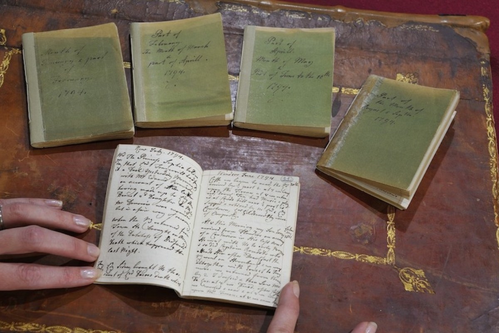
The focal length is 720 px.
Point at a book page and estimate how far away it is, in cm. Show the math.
Pixel: (148, 217)
Endpoints: (138, 282), (159, 149)
Span in pixels = √((159 − 138)² + (282 − 149)²) = 135 px
Physical span ≈ 10.0 cm
Depth = focal length × physical span ÷ span in pixels = 720 × 10.0 ÷ 135 = 53.3 cm
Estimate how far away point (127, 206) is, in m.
0.53
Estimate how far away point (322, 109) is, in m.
0.59
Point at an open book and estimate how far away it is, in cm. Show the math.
Pixel: (197, 227)
Endpoints: (104, 206), (292, 249)
Span in pixels = √((292 − 104)² + (249 − 206)²) = 193 px
Physical span ≈ 14.3 cm
Depth = focal length × physical span ÷ span in pixels = 720 × 14.3 ÷ 193 = 53.3 cm
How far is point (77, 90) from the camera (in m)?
0.59
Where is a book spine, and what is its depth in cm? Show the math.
Pixel: (32, 90)
Endpoints: (27, 33), (37, 146)
Span in pixels = √((37 − 27)² + (146 − 33)²) = 113 px
Physical span ≈ 9.2 cm
Depth = focal length × physical span ÷ span in pixels = 720 × 9.2 ÷ 113 = 58.6 cm
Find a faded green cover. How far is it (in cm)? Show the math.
Pixel: (391, 132)
Endpoints: (322, 170), (455, 90)
Span in pixels = √((455 − 322)² + (170 − 90)²) = 155 px
Physical span ≈ 12.6 cm
Depth = focal length × physical span ÷ span in pixels = 720 × 12.6 ÷ 155 = 58.5 cm
